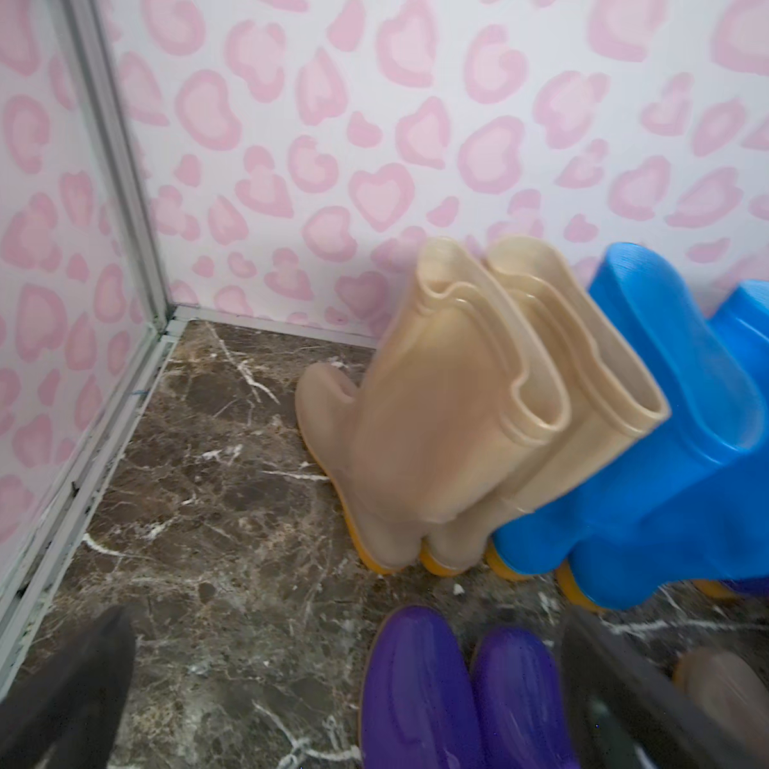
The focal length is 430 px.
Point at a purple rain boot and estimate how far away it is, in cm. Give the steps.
Pixel: (416, 703)
Edges: (363, 687), (471, 687)
Apparent size = 471 − 363 = 108 px
Physical size ≈ 8.4 cm
Distance from the camera = focal length × physical size ÷ apparent size = 430 × 8.4 ÷ 108 = 33.4 cm
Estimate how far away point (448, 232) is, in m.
0.513
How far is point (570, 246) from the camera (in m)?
0.507
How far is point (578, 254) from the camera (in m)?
0.512
